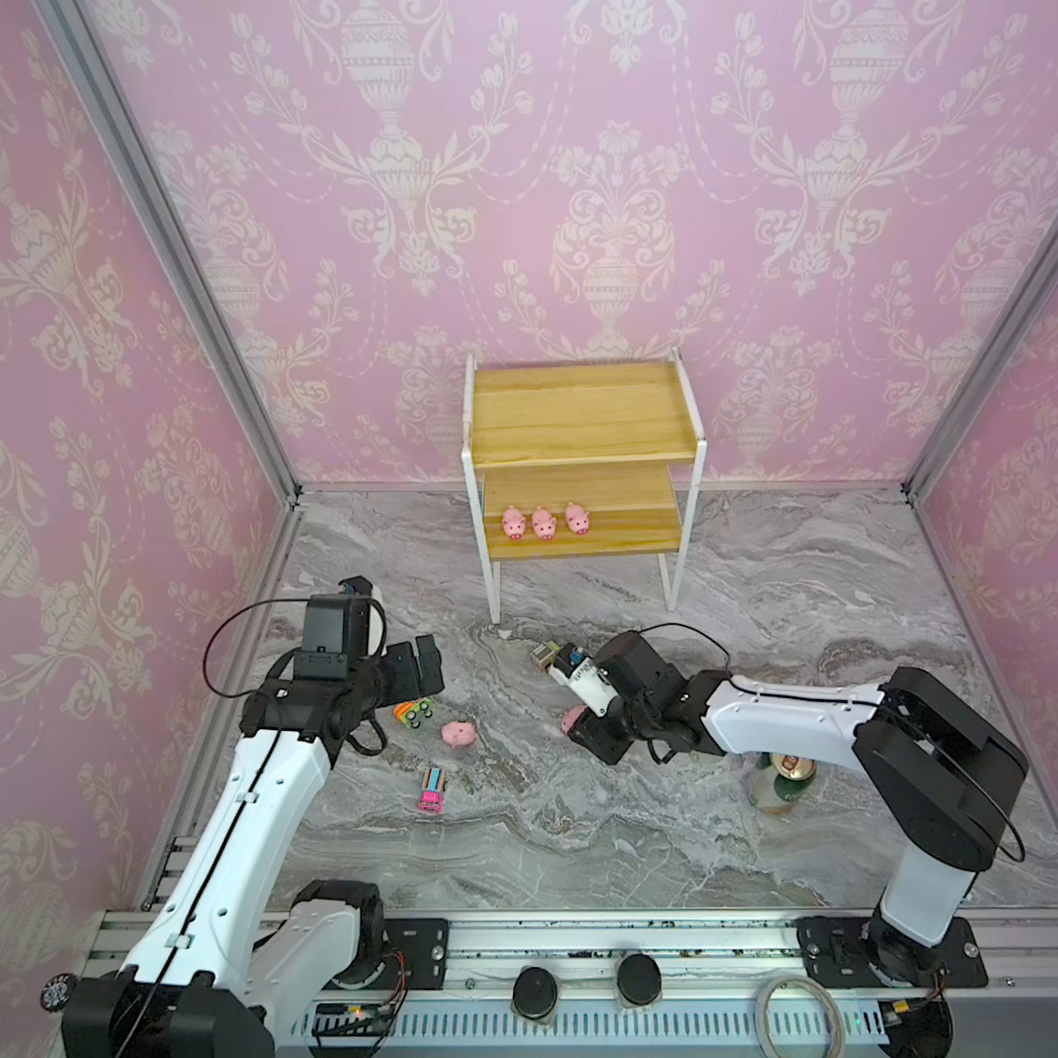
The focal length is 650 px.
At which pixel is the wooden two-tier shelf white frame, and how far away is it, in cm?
(561, 460), 80.3 cm
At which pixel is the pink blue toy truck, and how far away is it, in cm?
(433, 782), 85.3 cm
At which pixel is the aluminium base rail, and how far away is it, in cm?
(538, 949), 76.9 cm
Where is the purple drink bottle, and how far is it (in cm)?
(66, 997), 38.3 cm
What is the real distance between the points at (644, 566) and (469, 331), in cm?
47.7
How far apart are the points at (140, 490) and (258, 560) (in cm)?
34.1
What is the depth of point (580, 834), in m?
0.842
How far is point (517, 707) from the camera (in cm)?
95.5
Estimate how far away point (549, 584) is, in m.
1.099
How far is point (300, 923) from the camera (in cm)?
60.0
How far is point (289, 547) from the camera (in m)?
1.178
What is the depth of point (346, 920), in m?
0.631
